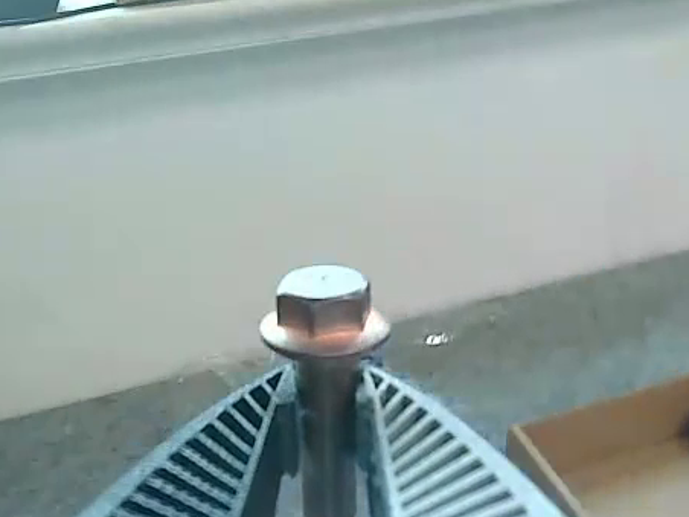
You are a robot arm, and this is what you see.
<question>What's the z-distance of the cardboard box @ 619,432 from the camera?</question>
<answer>The depth is 42.0 cm.</answer>
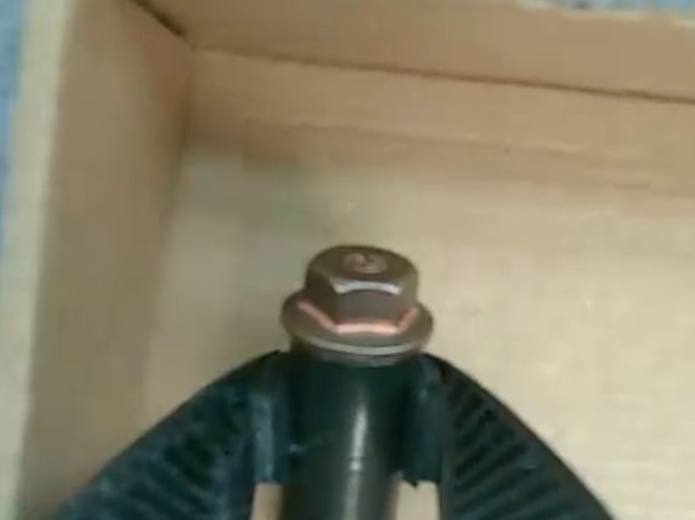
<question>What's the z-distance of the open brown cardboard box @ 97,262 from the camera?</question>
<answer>The depth is 11.2 cm.</answer>
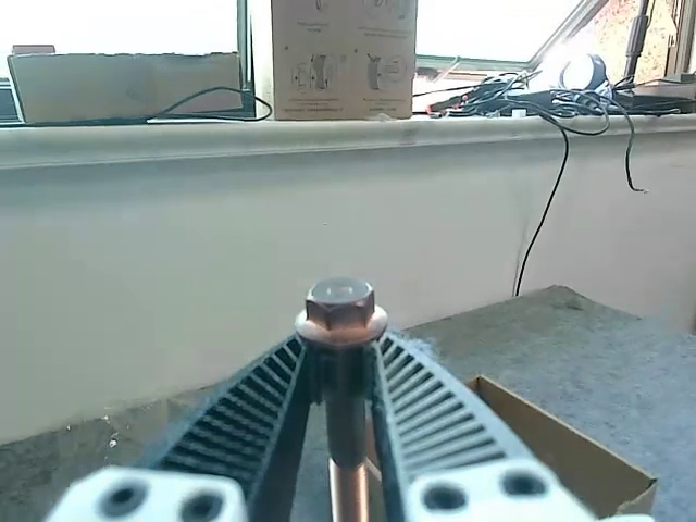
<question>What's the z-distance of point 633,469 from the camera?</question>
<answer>The depth is 32.2 cm.</answer>
